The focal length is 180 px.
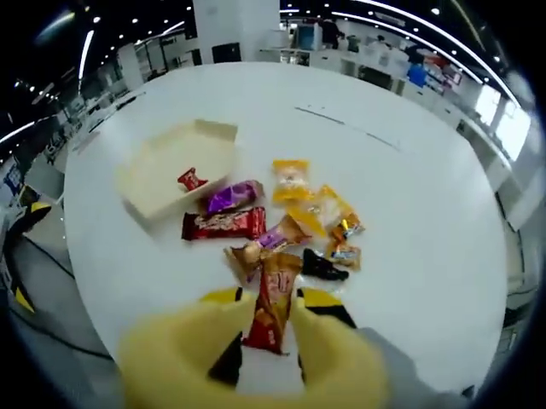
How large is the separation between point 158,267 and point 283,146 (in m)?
0.255

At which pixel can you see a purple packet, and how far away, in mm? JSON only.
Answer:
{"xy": [233, 196], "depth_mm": 200}

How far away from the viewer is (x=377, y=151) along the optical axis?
282 mm

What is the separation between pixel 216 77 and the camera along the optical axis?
25.22 inches

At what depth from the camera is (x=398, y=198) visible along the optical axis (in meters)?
0.218

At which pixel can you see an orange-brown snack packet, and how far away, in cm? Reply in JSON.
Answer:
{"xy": [273, 298], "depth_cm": 11.6}

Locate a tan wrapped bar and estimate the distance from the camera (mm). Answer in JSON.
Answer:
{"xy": [264, 243], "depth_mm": 172}

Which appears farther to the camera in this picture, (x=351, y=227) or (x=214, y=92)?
(x=214, y=92)

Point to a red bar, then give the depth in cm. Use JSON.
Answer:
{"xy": [223, 224], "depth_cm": 18.9}

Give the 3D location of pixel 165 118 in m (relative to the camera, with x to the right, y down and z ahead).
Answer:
(-0.298, -0.260, 0.400)

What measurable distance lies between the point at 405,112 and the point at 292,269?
67.0cm

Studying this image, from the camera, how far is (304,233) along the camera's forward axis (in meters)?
0.180

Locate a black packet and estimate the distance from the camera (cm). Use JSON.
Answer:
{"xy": [322, 267], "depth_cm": 16.4}

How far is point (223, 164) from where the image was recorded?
249 mm

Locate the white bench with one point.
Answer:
[426, 256]

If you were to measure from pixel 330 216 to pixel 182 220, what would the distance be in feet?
0.585

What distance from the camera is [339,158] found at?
0.265 m

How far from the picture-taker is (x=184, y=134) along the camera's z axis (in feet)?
0.981

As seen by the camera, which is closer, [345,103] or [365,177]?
[365,177]

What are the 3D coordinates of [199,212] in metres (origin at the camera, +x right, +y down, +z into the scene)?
(-0.084, 0.004, 0.202)

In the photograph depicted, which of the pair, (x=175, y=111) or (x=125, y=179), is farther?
(x=175, y=111)

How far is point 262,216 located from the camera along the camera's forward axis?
19.9 centimetres

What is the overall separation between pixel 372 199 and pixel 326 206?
8.4 centimetres
